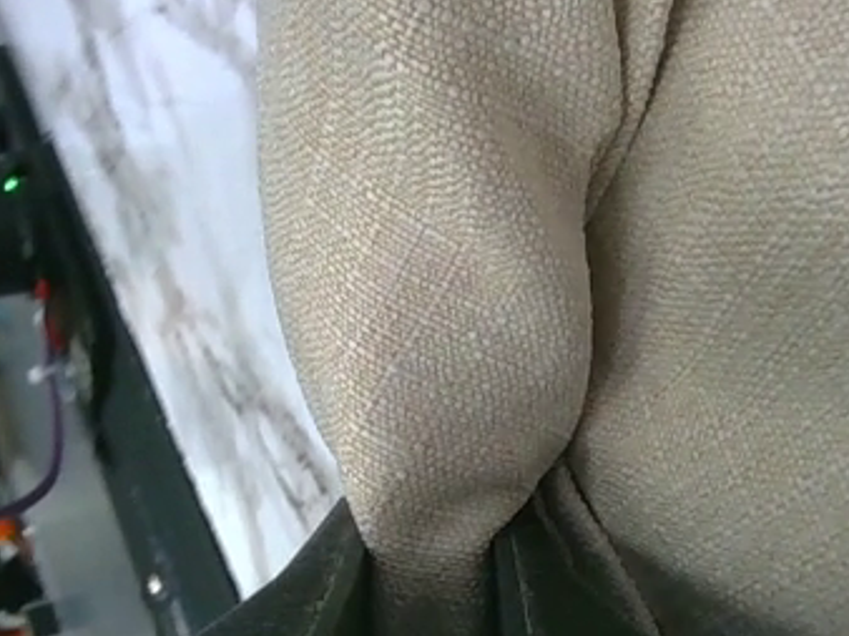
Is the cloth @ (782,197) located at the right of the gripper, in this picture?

Yep

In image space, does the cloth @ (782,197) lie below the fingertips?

Nope

